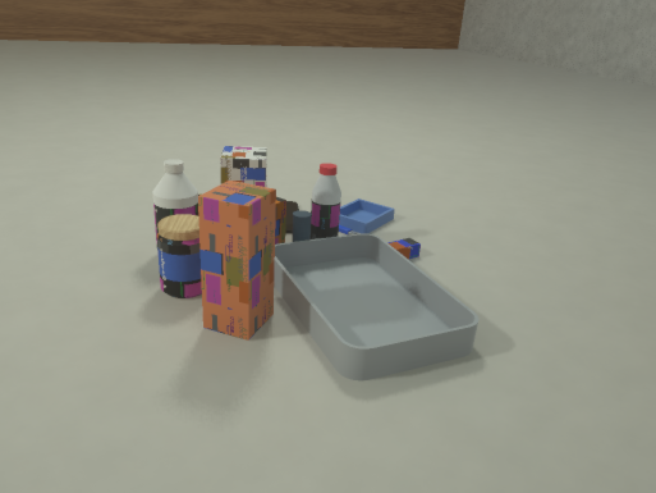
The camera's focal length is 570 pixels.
straight-line distance the bottle near (325,204) to the tray near (371,306):
22 centimetres
the spot at pixel (202,224) observed depth:
70 centimetres
the tray near (371,306) depth:
84 centimetres
foreground pick, the jar near (179,256) vs the bottle near (325,204):
The jar
point-to-point distance the spot at pixel (202,224)–the jar near (179,256):
12 centimetres
